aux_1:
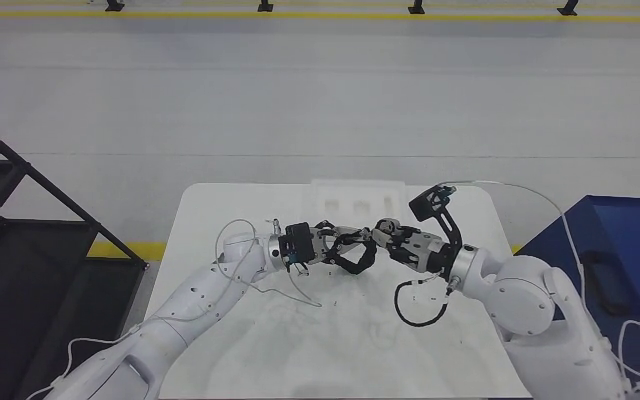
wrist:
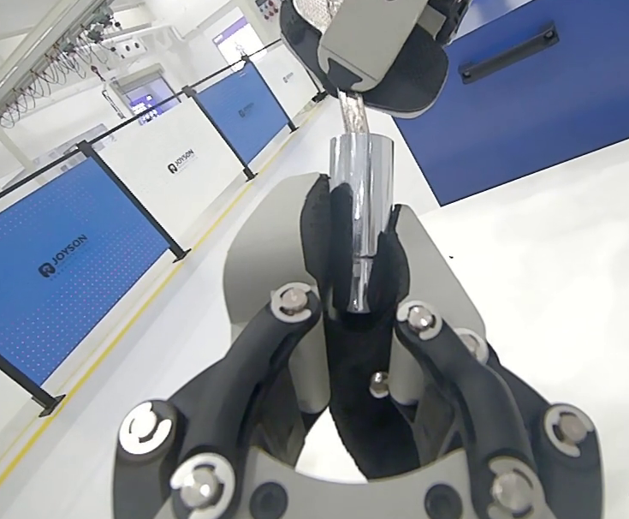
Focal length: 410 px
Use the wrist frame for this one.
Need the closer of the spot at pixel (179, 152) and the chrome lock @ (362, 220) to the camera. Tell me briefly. The closer one is the chrome lock @ (362, 220).
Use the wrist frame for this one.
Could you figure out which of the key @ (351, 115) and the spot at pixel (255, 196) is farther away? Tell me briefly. The spot at pixel (255, 196) is farther.
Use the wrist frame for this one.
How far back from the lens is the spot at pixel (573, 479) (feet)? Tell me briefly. It's about 0.2 feet away.
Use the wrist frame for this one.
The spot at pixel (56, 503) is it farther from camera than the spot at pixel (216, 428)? Yep
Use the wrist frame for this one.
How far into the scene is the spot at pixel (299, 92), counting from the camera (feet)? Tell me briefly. 19.6 feet, roughly.
